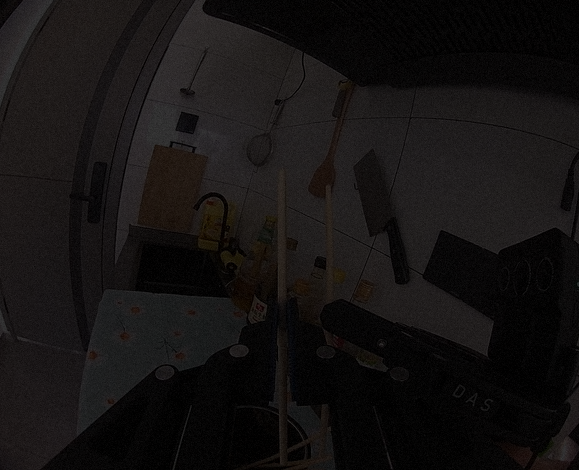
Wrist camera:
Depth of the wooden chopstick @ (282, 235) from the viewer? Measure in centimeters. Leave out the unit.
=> 13.2
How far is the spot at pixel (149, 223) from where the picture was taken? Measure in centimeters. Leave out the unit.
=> 94.2
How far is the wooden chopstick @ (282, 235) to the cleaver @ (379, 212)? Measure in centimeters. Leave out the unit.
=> 38.0
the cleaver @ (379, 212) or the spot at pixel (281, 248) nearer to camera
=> spot at pixel (281, 248)
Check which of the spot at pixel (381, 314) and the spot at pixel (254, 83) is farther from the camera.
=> spot at pixel (254, 83)
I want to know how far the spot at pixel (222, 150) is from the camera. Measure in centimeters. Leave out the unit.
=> 102.0
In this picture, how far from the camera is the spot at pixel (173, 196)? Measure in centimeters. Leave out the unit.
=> 96.1
